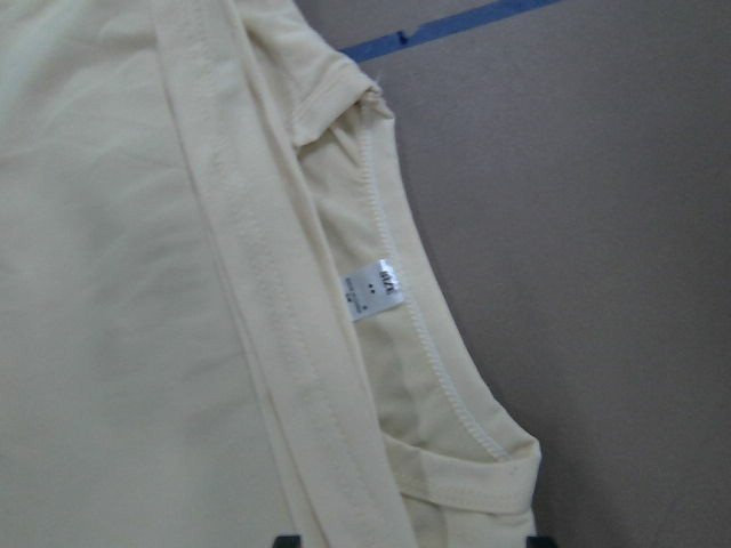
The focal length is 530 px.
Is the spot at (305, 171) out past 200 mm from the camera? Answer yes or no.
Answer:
yes
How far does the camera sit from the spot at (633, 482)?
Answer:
198 mm from the camera.
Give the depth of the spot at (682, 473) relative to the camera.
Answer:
Maybe 197 mm.
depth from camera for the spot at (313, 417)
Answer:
That's 204 mm.
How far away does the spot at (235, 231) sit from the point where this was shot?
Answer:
That's 220 mm.
